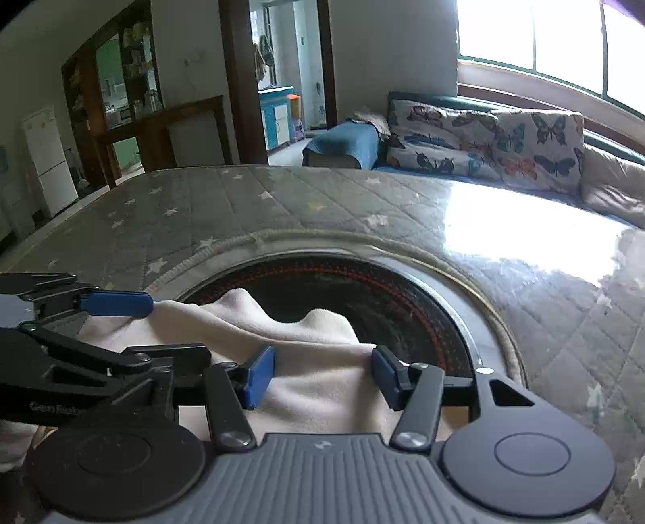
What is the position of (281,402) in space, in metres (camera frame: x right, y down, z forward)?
(-0.020, 0.061, 0.140)

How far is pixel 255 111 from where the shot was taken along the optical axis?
2.147 metres

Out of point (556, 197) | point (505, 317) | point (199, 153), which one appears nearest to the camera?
point (505, 317)

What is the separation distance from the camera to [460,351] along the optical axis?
17.8 centimetres

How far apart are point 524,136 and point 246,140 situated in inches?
78.05

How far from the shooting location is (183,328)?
0.186 meters

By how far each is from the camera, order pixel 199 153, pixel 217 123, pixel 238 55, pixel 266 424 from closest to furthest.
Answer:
pixel 266 424 → pixel 238 55 → pixel 217 123 → pixel 199 153

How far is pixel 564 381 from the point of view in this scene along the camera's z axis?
0.461ft

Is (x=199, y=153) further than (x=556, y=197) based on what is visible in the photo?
Yes

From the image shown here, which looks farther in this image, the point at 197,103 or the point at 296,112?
the point at 296,112

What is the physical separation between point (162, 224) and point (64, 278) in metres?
0.208

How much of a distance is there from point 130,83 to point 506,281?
11.766 feet

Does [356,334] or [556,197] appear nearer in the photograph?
[356,334]

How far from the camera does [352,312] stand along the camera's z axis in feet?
0.703

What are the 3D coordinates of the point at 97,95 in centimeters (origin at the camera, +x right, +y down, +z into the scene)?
(-301.7, -248.3, 258.7)

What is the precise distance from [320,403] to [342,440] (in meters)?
0.089

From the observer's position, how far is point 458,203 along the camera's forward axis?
338 mm

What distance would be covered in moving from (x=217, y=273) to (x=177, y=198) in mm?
239

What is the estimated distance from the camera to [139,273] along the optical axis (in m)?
0.268

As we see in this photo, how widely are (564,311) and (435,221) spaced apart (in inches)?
6.57

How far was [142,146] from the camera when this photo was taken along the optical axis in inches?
92.97

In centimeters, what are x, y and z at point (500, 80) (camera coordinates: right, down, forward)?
(135.3, -150.9, 158.9)

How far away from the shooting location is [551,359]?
156 millimetres
